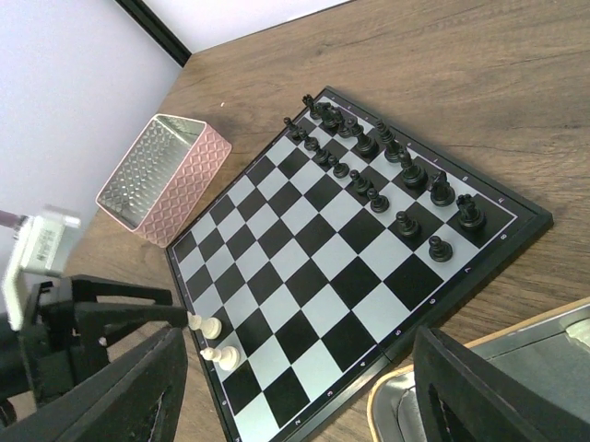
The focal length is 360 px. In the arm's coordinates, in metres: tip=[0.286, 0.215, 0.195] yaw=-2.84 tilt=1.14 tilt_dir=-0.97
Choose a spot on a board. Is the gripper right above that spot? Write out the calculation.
Board: at (316, 287)
Going straight down, the gripper lands at: (445, 416)
Offset right in the picture ≈ -0.082 m
Offset up in the picture ≈ 0.100 m
Picture right, in the arm's axes = (cos(yaw), sin(yaw)) = (cos(-2.84), sin(-2.84)) = (-0.955, -0.297)
Picture up, in the arm's axes = (-sin(yaw), cos(yaw)) = (0.297, -0.955)
Move = offset right × picture right + offset up × picture up = -0.082 × (-0.955, -0.297) + 0.100 × (0.297, -0.955) = (0.108, -0.071) m
Goal = tip + move = (0.286, 0.215) + (0.108, -0.071) = (0.394, 0.144) m
Length of the move = √(0.108² + (-0.071)²) = 0.129 m
Lined up (within 0.02 m)? 0.129 ≥ 0.02, so no
